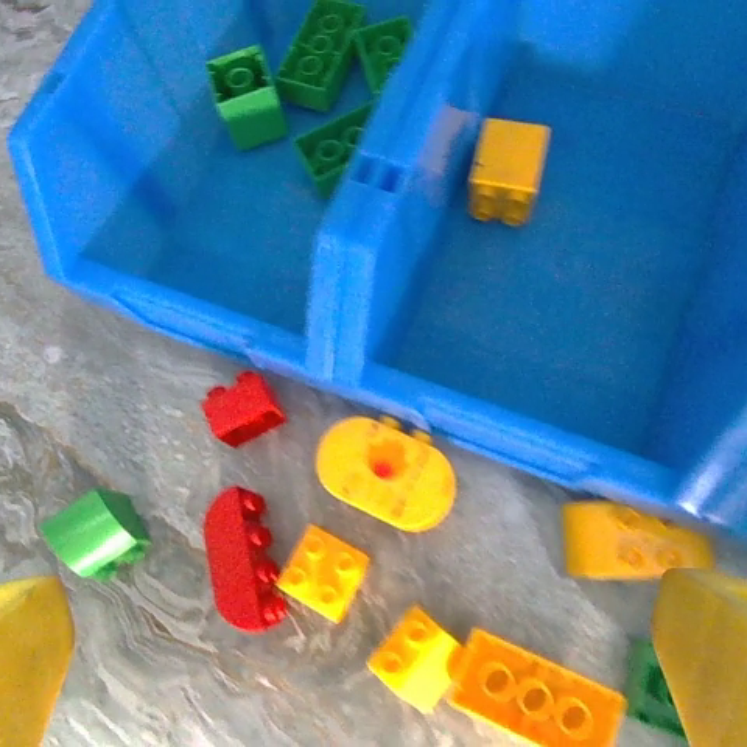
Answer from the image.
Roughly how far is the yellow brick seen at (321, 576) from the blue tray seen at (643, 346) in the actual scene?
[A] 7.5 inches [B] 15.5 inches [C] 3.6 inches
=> A
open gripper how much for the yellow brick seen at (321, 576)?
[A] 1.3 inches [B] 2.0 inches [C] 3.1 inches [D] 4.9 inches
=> A
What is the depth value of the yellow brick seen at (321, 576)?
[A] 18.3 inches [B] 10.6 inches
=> B
